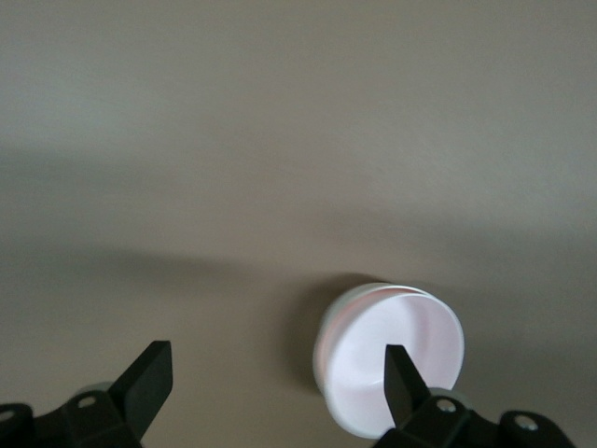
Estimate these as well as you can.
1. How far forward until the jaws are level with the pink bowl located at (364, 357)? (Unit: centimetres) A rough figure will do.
~13 centimetres
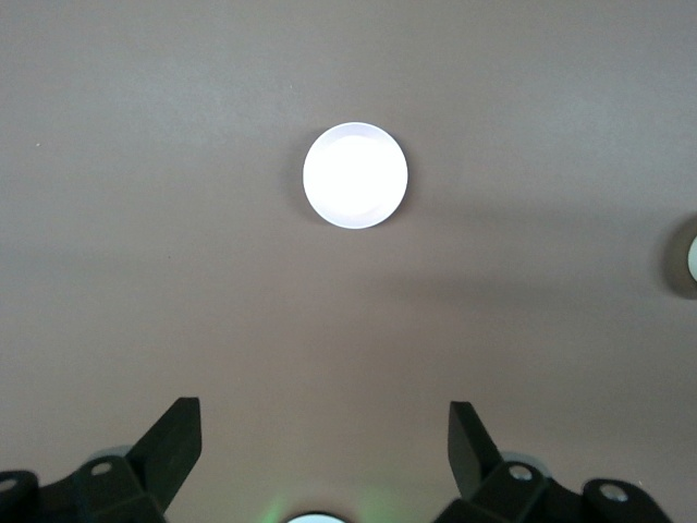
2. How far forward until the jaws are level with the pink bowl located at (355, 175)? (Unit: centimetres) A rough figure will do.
~37 centimetres
